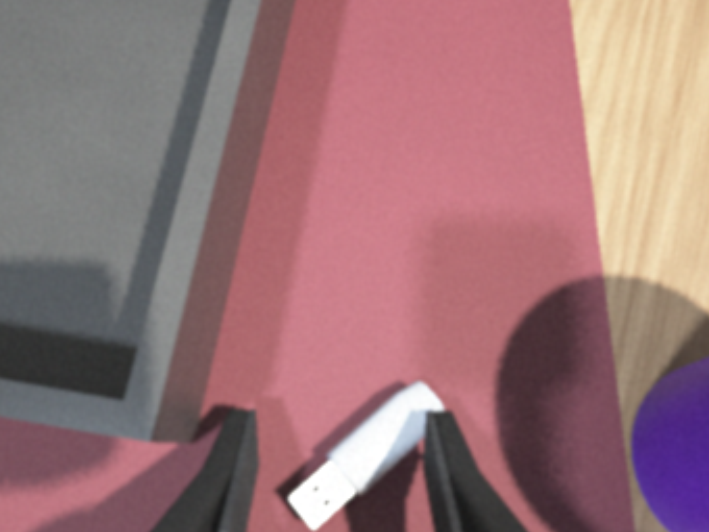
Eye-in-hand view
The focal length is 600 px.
Of the two, the plug seen at column 365, row 453 and pixel column 511, row 7, the farther is pixel column 511, row 7.
As for pixel column 482, row 422 and pixel column 685, row 176, the farther away is pixel column 685, row 176.
Given pixel column 330, row 144 and pixel column 301, row 418, the farther one from the lens is pixel column 330, row 144.
Along the camera's viewing axis, pixel column 99, row 113 is 15 cm out.
The estimated depth of pixel column 670, row 257 from the camera is 16 cm.
